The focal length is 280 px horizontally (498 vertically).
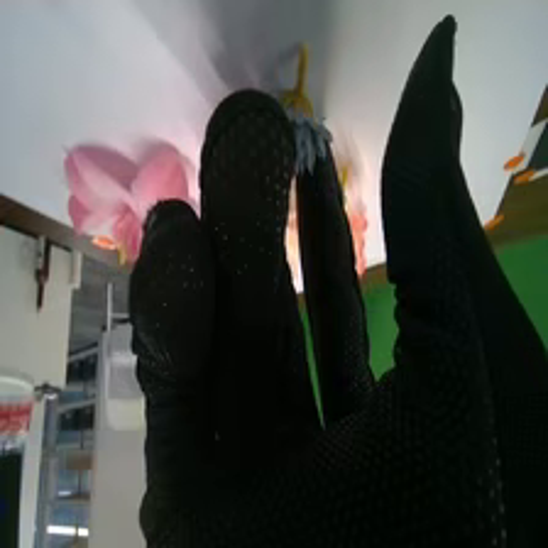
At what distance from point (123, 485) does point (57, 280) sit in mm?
1501

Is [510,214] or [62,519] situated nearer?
[510,214]

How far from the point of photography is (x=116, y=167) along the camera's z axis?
0.157m

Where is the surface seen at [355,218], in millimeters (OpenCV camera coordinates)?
(65, -24, 225)

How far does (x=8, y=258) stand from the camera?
1.628 m

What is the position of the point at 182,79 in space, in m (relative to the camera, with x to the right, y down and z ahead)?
(-0.044, -0.051, 0.129)

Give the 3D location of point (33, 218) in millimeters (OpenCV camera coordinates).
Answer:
(-169, -21, 190)

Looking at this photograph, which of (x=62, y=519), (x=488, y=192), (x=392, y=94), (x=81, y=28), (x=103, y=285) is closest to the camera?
(x=81, y=28)

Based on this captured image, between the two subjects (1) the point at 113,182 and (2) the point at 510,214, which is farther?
(2) the point at 510,214

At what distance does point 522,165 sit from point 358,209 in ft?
0.392

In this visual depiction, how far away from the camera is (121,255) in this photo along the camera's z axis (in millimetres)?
178

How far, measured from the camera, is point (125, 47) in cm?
11.9

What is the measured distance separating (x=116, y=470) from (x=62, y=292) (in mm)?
1460

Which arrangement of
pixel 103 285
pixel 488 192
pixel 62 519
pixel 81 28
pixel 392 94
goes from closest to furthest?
pixel 81 28
pixel 392 94
pixel 488 192
pixel 103 285
pixel 62 519

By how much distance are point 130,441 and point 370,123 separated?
322.9 cm

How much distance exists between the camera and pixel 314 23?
116mm

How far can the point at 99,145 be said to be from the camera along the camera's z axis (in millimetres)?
152

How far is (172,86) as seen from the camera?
0.132 meters

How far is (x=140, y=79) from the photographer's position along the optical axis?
12.9 centimetres

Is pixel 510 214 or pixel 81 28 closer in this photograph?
pixel 81 28

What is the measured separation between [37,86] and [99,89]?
2.6cm

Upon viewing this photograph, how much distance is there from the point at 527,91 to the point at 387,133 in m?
0.074

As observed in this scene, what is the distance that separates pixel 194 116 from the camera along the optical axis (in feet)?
0.477
